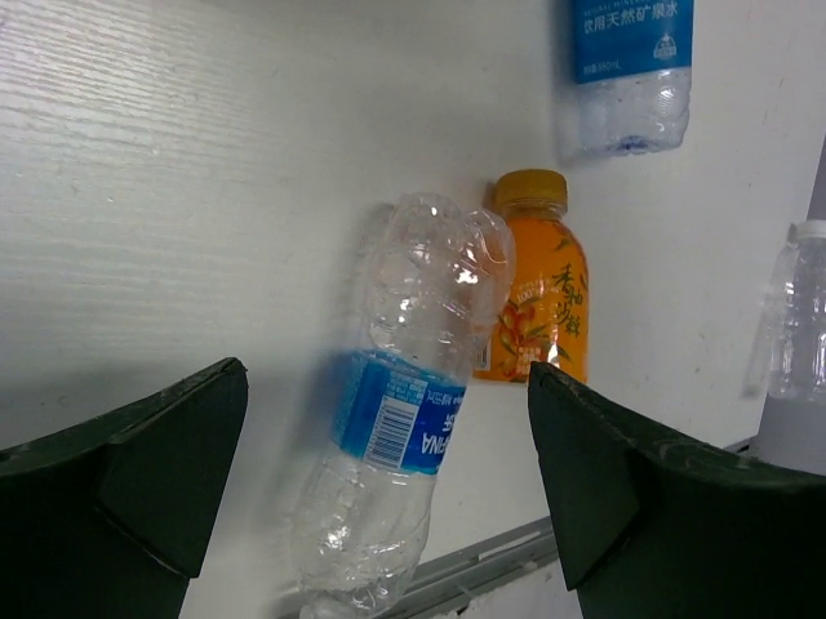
Would the gripper still be short of the blue label near (x=626, y=38) after advancing 40 cm in the direction it points?
Answer: no
I need to know whether the orange bottle near (x=543, y=321) is less than 20 cm from the hand's fingertips.
Answer: yes
Tell me the sideways distance I'd have to cover to line up with the blue label near (x=626, y=38).
Answer: 12.7 cm right
